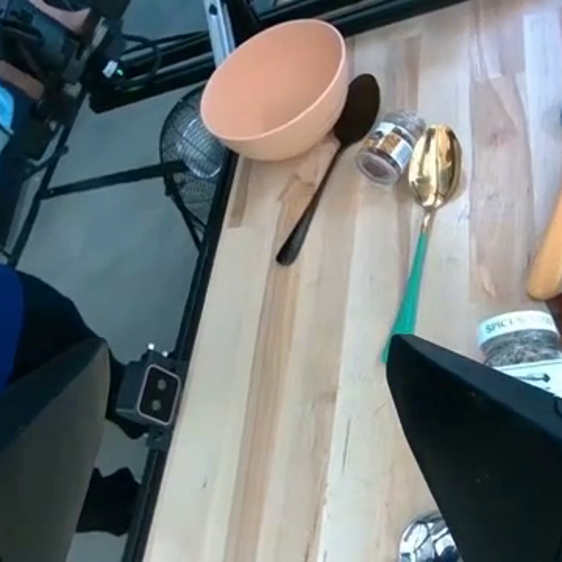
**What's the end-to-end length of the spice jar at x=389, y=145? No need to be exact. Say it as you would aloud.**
Six centimetres

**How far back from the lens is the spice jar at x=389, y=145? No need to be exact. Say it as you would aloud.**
Forty-two centimetres

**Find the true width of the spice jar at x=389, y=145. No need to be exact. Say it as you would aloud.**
Four centimetres

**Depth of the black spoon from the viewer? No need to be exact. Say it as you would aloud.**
Forty-eight centimetres

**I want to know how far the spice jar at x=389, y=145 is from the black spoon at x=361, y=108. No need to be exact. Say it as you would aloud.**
Nine centimetres

